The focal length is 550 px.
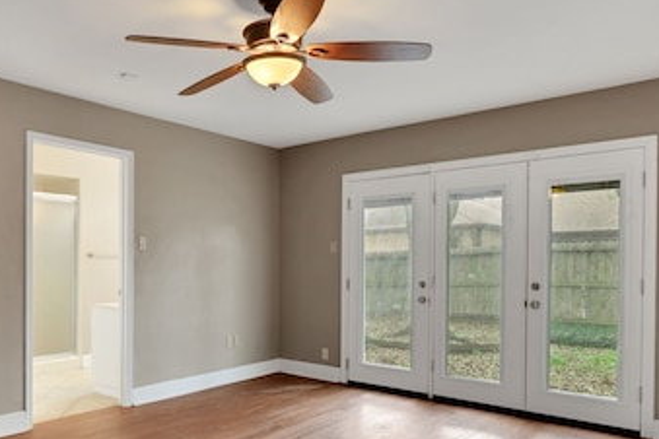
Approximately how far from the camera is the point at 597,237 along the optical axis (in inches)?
185

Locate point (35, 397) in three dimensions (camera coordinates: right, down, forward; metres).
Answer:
(-2.83, 1.71, 4.79)

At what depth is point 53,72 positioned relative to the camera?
3.78m

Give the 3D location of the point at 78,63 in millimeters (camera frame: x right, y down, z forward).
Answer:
(-1702, -1053, 3630)

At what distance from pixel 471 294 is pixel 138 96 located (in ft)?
11.0

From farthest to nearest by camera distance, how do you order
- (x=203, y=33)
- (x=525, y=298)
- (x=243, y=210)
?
(x=243, y=210), (x=525, y=298), (x=203, y=33)

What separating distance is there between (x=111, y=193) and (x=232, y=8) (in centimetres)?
455

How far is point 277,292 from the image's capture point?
6.42 metres

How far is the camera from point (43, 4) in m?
2.84

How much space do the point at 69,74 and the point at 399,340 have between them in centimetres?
380

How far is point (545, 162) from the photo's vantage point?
4963 mm

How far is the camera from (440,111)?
5.25m

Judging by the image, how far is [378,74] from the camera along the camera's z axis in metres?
4.14

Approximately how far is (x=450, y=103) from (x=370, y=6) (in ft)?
6.65

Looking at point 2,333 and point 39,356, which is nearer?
point 2,333

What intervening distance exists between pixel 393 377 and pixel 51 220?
15.4ft

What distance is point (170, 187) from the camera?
5163 mm

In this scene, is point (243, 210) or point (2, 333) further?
point (243, 210)

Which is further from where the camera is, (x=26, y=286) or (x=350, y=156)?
(x=350, y=156)

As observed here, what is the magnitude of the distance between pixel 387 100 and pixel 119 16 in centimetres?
239

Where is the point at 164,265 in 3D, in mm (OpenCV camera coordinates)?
(-1582, 437, 5051)

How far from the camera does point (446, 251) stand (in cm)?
533

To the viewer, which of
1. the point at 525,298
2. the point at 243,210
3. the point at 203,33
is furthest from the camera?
the point at 243,210
